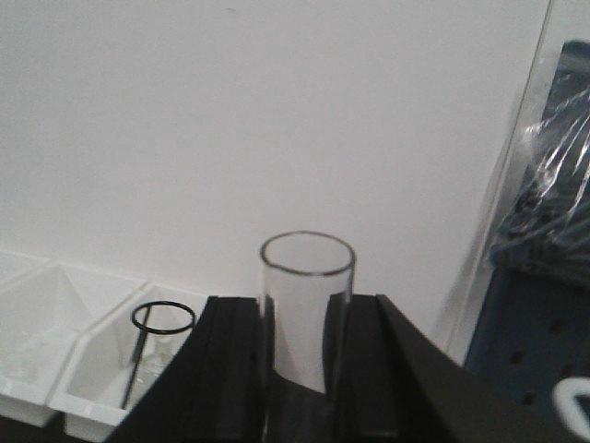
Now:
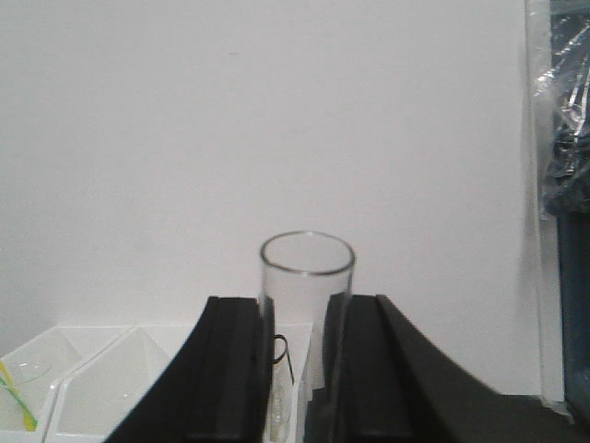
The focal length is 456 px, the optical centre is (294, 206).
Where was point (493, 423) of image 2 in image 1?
on the gripper
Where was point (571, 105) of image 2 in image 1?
[546, 166]
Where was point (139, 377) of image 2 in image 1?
[45, 316]
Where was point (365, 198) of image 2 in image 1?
[324, 197]
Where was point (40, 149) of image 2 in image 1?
out of view
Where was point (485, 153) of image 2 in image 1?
[452, 185]
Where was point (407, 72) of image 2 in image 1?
[401, 82]
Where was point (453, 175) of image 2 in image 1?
[415, 198]
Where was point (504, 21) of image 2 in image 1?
[511, 60]
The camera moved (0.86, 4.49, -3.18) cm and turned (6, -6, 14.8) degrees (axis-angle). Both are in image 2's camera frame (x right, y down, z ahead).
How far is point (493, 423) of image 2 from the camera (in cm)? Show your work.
Same point in image 1: it moves with the camera, so can't triangulate
Depth ~ 6.6 cm
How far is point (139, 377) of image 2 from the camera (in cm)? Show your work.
Same point in image 1: (45, 316)
Lens distortion: small
Without the rotation = (45, 316) rotated by (-6, 6, -14.8) degrees = (137, 415)
Shift in y = 415 - 377 = 38 px
Pixels from centre = 415 - 206 = 209 px
Depth = (focal length * move down - pixels from centre * move ahead) / shift = (456 * 4.49 - 209 * (-3.18)) / 38 = (2047.44 - (-664.62)) / 38 = 2712.06 / 38 = 71.4 cm
